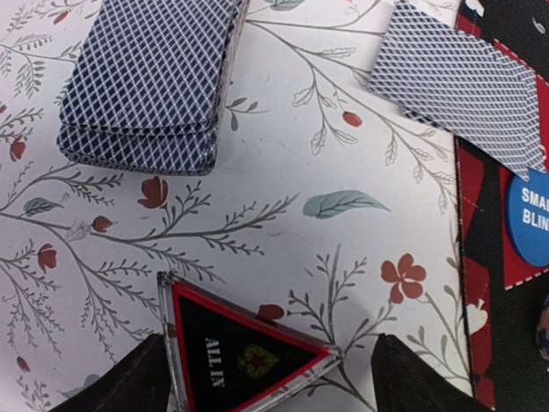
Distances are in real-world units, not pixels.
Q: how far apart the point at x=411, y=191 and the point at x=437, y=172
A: I get 1.6 cm.
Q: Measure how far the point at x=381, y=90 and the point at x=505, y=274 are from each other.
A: Close to 9.5 cm.
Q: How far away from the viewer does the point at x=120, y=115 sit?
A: Maybe 8.9 cm.
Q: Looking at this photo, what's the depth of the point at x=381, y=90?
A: It's roughly 10.3 cm from the lens.
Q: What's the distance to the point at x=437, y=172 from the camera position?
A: Depth: 10.8 cm.
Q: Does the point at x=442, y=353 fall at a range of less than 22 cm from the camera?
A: Yes
